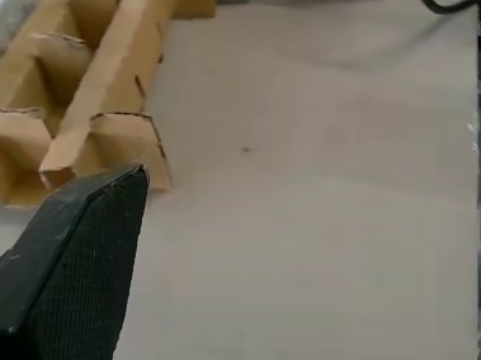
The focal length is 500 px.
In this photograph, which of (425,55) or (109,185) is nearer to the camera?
(109,185)

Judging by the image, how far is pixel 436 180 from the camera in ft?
0.702

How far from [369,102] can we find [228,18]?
0.352 feet

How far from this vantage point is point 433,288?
18.2cm

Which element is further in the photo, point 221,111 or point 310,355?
point 221,111

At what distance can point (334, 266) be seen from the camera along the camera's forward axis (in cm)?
19.1

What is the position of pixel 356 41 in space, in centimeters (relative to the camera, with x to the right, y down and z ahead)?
(6.8, -8.0, 28.0)

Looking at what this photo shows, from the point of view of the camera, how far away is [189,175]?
22.5 centimetres

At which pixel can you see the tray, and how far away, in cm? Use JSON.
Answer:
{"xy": [59, 85], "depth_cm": 24.4}

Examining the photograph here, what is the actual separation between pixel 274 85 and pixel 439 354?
15.2cm

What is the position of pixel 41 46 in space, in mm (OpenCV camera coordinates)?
(-92, -63, 234)

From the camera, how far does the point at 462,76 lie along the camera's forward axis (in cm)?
25.6

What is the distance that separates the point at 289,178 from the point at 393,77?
0.089 metres

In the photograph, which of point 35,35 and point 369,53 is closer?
point 35,35

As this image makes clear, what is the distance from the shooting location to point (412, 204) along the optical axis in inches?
8.15

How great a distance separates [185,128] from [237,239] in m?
0.070

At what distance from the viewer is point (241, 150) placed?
0.233 metres

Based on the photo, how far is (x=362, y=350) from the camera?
6.70 inches
